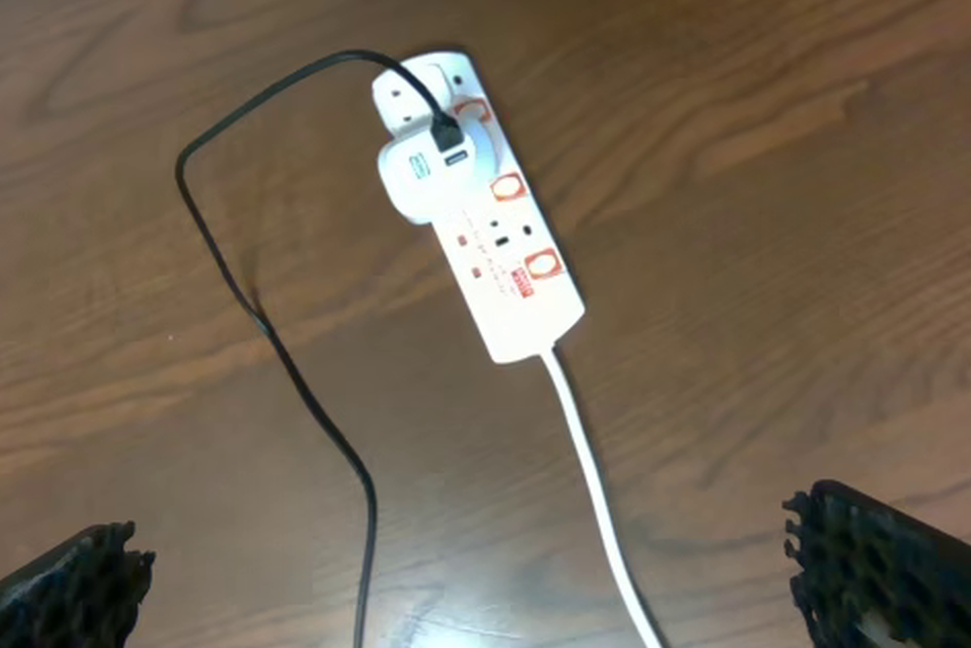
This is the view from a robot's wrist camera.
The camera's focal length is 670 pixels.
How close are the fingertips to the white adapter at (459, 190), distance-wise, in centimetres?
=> Close to 32 cm.
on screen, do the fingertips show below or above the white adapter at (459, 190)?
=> The fingertips appear below the white adapter at (459, 190) in the 2D image.
